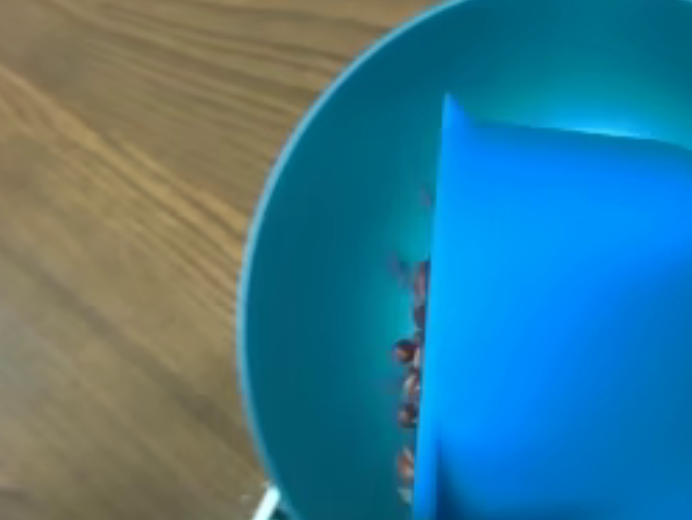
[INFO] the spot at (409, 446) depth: 281 millimetres.
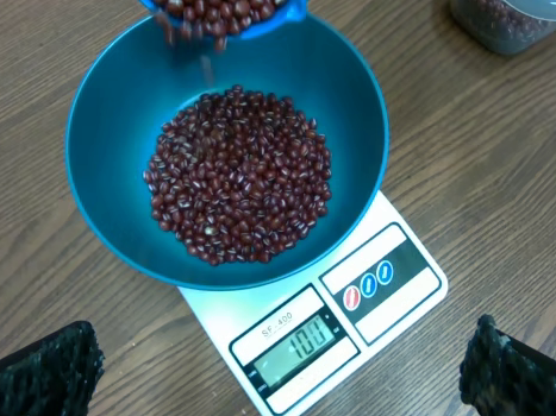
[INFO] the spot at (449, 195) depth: 296 millimetres.
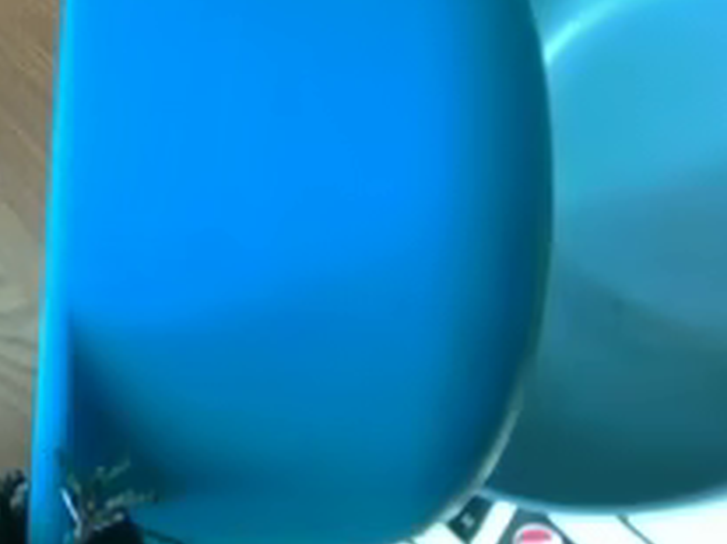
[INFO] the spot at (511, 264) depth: 110 millimetres.
